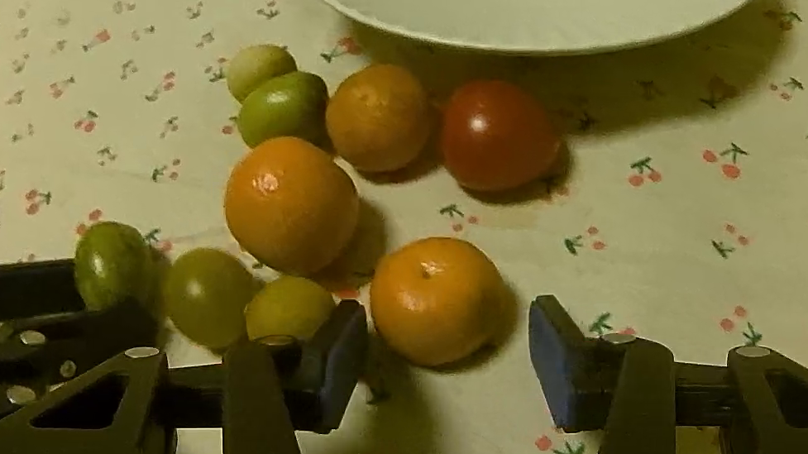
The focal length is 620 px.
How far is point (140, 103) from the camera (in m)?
0.249
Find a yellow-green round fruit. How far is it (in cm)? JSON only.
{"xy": [292, 303], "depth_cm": 13.5}
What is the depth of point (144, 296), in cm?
17.1
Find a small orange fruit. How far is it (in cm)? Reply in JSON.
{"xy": [292, 207], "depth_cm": 16.3}
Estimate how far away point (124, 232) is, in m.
0.175
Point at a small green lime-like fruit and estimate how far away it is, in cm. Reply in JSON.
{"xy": [255, 65], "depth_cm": 22.4}
